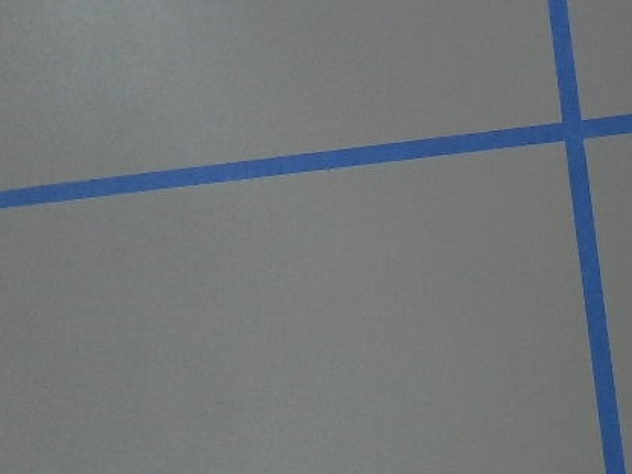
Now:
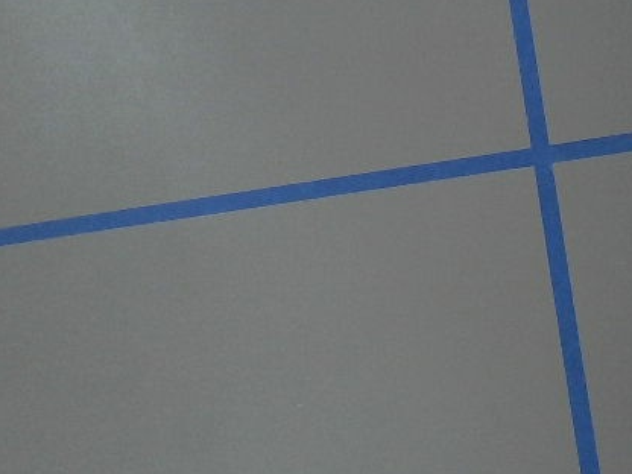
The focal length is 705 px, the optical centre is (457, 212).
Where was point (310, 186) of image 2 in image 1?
[333, 155]
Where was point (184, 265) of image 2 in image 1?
[201, 232]
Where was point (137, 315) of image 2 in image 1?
[151, 282]
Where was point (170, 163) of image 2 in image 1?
[189, 127]
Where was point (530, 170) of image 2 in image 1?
[561, 146]
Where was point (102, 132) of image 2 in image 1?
[119, 94]
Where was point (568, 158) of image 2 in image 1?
[601, 134]
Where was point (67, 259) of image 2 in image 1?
[80, 223]
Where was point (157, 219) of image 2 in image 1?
[174, 185]
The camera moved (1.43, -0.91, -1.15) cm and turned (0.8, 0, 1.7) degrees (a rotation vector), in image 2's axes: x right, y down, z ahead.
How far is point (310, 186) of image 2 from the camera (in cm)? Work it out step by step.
Match in image 1: (333, 155)
Lens distortion: small
With the camera's turn undone = (333, 155) rotated by (-0.8, 0, -1.7) degrees = (332, 169)
Parallax in x = 332 - 310 = 22 px
Pixels from centre = 332 - 457 = -125 px
Depth = (focal length * move right - pixels from centre * move ahead) / parallax = (705 * 1.43 - (-125) * (-1.15)) / 22 = (1008.15 - 143.75) / 22 = 864.4 / 22 = 39.3 cm
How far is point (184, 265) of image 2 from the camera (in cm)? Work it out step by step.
Match in image 1: (201, 232)
Lens distortion: small
With the camera's turn undone = (201, 232) rotated by (-0.8, 0, -1.7) degrees = (202, 249)
Parallax in x = 202 - 184 = 18 px
Pixels from centre = 202 - 457 = -255 px
Depth = (focal length * move right - pixels from centre * move ahead) / parallax = (705 * 1.43 - (-255) * (-1.15)) / 18 = (1008.15 - 293.25) / 18 = 714.9 / 18 = 39.7 cm
